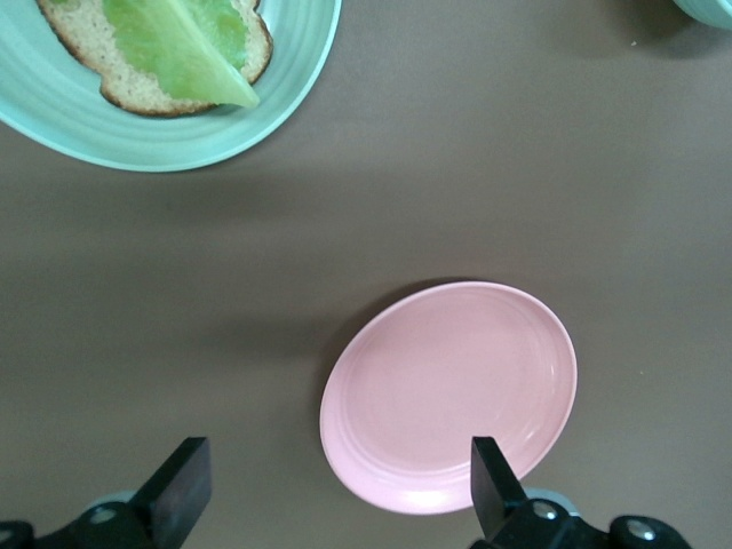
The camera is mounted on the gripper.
[request] Which direction along each gripper axis, and how far, to get the fingertips on the blue plate seen at <52, 102>, in cm?
[reply] About 15.1 cm left, 14.7 cm up and 7.2 cm forward.
[request] what is distance of the pink plate seen at <463, 360> to the camera
Answer in cm.
[reply] I'd say 33.8 cm.
[request] Figure out whether the pink plate seen at <463, 360> lies left or right of the hand.
[reply] Confirmed: right.
